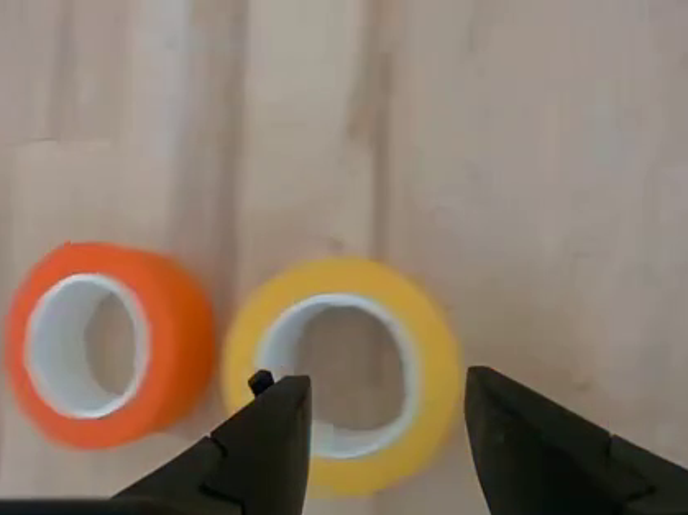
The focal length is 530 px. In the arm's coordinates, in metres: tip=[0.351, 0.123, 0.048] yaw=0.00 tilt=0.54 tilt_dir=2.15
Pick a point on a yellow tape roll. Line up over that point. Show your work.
Yellow tape roll: at (342, 376)
Where the gripper would land: (406, 382)
Offset right in the picture ≈ -0.024 m
Offset up in the picture ≈ 0.000 m
Picture right, in the arm's axes = (cos(yaw), sin(yaw)) = (cos(0.00), sin(0.00)) = (1.000, 0.000)
Picture up, in the arm's axes = (-sin(yaw), cos(yaw)) = (0.000, 1.000)
Move = offset right · picture right + offset up · picture up = -0.024 · (1.000, 0.000) + 0.000 · (0.000, 1.000) = (-0.024, 0.000) m
Target = tip + move = (0.351, 0.123) + (-0.024, 0.000) = (0.327, 0.123) m
Length of the move = √((-0.024)² + 0.000²) = 0.024 m
Lined up before moving (within 0.02 m)? 0.024 ≥ 0.02, so no
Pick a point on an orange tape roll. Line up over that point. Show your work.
Orange tape roll: at (110, 343)
Where the gripper would land: (406, 382)
Offset right in the picture ≈ -0.105 m
Offset up in the picture ≈ 0.010 m
Picture right, in the arm's axes = (cos(yaw), sin(yaw)) = (cos(0.00), sin(0.00)) = (1.000, 0.000)
Picture up, in the arm's axes = (-sin(yaw), cos(yaw)) = (0.000, 1.000)
Move = offset right · picture right + offset up · picture up = -0.105 · (1.000, 0.000) + 0.010 · (0.000, 1.000) = (-0.105, 0.010) m
Target = tip + move = (0.351, 0.123) + (-0.105, 0.010) = (0.246, 0.133) m
Length of the move = √((-0.105)² + 0.010²) = 0.105 m
Lined up before moving (within 0.02 m)? 0.105 ≥ 0.02, so no
